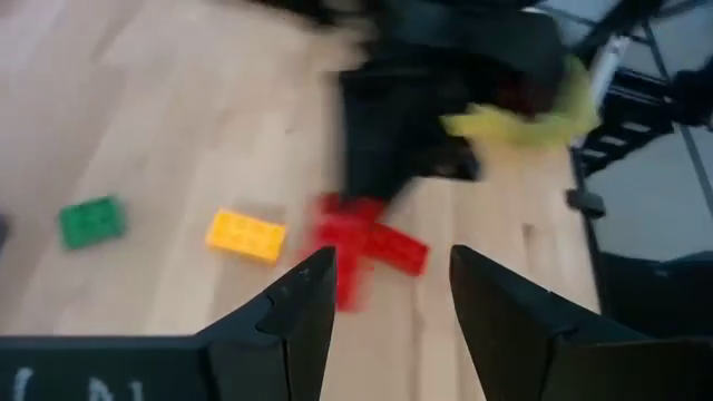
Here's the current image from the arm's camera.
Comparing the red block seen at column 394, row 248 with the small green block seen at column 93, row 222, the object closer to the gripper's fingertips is the red block.
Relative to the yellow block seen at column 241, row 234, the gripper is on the right.
